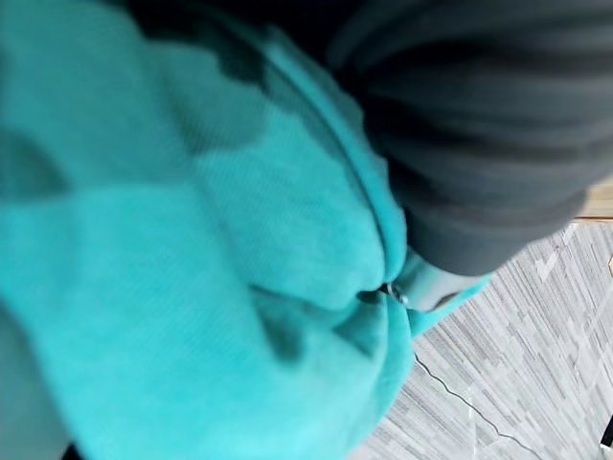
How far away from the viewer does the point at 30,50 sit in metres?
0.06

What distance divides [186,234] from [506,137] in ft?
0.27

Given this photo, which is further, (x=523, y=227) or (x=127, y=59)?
(x=523, y=227)

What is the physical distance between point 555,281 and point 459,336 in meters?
0.56

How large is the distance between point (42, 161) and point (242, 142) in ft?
0.19

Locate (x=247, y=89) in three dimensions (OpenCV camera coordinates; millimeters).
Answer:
(-16, -35, 67)

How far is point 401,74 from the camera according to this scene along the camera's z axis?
7.1 centimetres

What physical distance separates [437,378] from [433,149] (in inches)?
42.37

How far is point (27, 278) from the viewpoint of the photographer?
0.08m

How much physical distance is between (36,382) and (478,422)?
1399mm

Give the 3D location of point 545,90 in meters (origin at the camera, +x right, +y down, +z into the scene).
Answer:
(0.049, -0.032, 0.062)

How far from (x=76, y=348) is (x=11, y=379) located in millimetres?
20

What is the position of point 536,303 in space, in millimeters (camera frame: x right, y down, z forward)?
(875, 253, 1144)

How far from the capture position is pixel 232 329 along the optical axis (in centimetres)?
7.2

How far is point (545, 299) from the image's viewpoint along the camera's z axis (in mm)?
1170

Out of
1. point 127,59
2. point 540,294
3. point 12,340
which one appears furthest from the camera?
point 540,294

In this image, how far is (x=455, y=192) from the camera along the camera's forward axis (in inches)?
3.29

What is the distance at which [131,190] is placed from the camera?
0.07m

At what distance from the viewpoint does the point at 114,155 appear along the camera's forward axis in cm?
6.9

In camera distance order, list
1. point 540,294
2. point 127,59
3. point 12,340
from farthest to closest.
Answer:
point 540,294, point 12,340, point 127,59

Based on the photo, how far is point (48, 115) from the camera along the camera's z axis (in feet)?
0.23

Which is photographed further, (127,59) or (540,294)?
(540,294)
